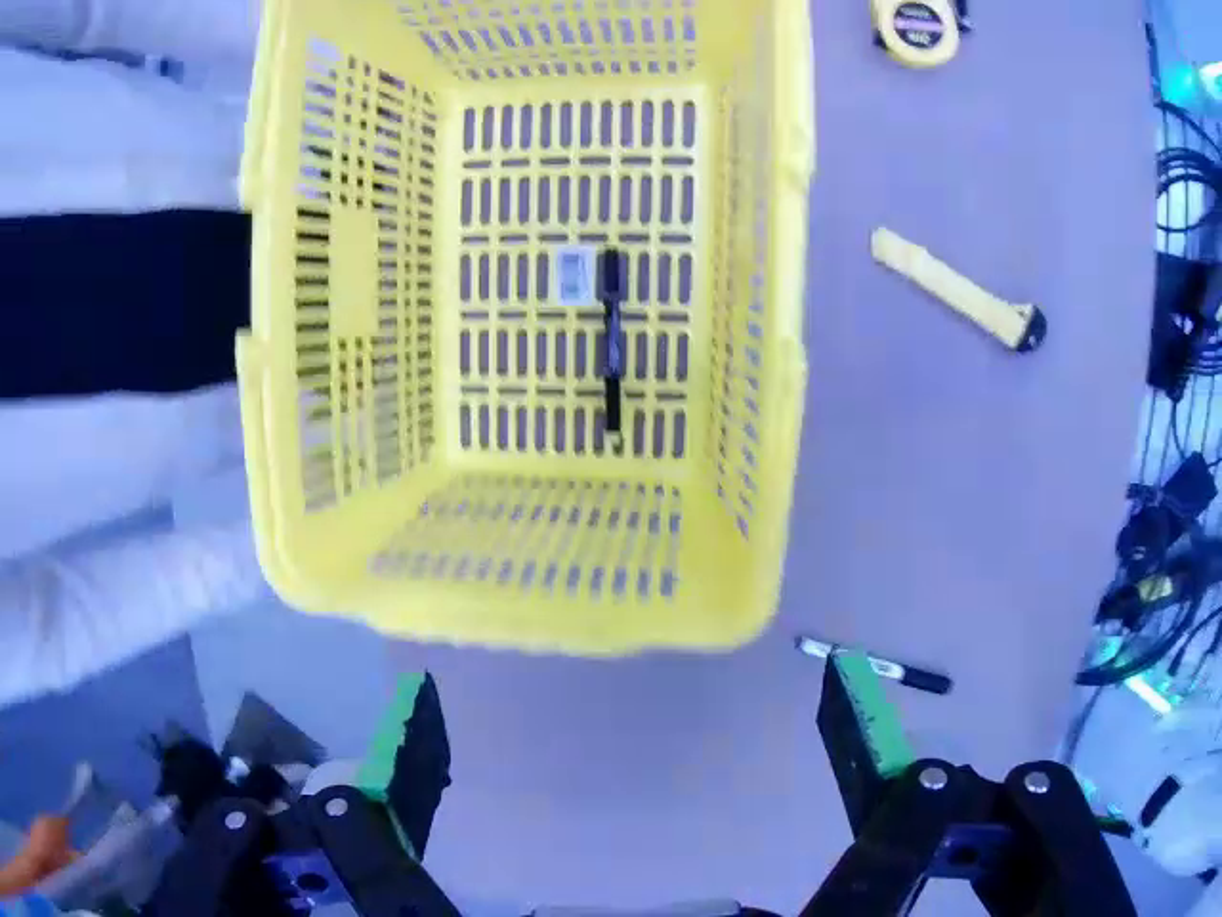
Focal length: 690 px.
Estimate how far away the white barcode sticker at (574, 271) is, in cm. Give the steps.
Physical size: about 3.9 cm
Opposite edges: (574, 247), (574, 304)
Size in pixels = 304 - 247 = 57 px
Depth = focal length * physical size / size in pixels = 690 * 3.9 / 57 = 47.2 cm
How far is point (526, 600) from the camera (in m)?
0.33
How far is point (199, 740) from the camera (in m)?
1.75
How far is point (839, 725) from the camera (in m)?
0.13
